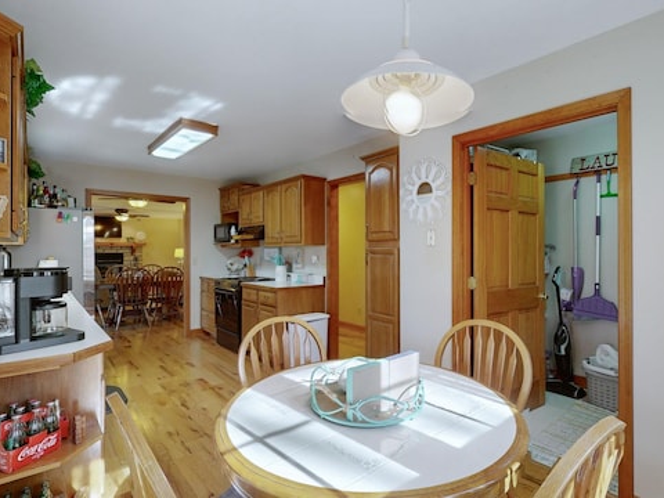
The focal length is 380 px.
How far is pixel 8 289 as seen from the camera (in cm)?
151

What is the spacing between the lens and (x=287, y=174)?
5.15m

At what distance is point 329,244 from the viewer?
4.47 m

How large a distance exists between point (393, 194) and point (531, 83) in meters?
1.30

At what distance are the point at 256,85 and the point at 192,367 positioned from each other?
306 centimetres

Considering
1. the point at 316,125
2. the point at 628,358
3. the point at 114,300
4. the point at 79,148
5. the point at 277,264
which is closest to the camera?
the point at 628,358

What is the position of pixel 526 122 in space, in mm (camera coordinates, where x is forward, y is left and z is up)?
(2145, -1154, 750)

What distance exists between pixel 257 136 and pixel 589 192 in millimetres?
3160

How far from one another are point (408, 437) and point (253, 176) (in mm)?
5186

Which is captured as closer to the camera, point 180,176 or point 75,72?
point 75,72

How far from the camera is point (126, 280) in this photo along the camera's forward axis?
6.23m

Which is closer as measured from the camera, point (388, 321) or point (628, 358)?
point (628, 358)

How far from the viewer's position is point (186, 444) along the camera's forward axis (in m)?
2.57

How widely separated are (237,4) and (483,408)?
6.43 ft

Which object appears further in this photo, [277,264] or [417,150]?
[277,264]

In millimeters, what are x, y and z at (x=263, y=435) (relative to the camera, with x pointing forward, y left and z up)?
(1103, 191, -532)

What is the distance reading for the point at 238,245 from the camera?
5.67 metres

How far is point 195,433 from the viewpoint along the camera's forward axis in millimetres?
2719

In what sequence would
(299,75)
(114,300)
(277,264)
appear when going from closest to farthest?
(299,75) < (277,264) < (114,300)

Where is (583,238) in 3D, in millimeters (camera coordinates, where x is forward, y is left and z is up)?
(3307, -2327, 97)

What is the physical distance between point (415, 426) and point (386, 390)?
15 centimetres

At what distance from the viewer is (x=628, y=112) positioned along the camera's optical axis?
172 cm

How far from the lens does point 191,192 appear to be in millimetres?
5884
